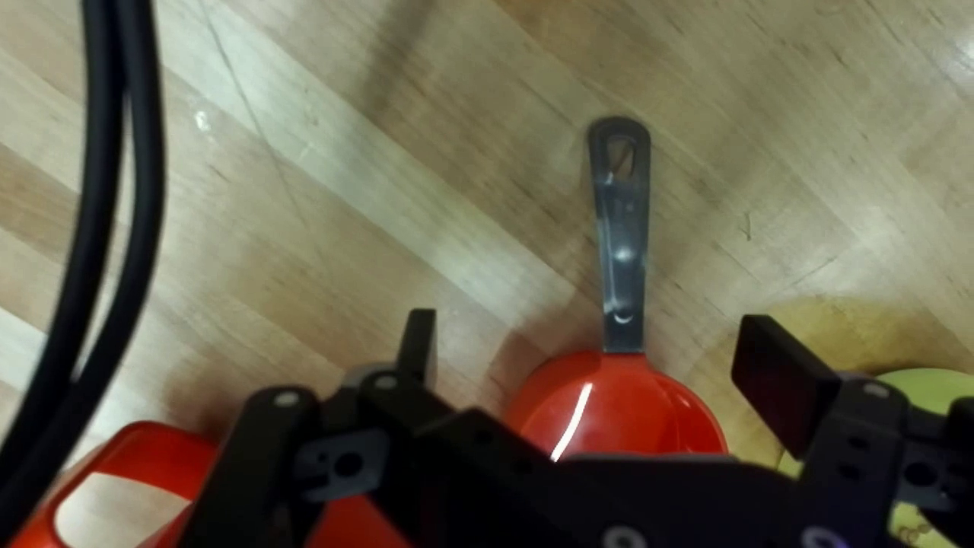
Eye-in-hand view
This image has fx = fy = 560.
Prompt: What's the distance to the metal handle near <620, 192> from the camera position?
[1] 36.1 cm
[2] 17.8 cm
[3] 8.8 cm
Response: 2

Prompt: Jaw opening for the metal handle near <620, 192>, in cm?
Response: 1.5 cm

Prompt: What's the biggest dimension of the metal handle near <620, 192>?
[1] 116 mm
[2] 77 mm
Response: 2

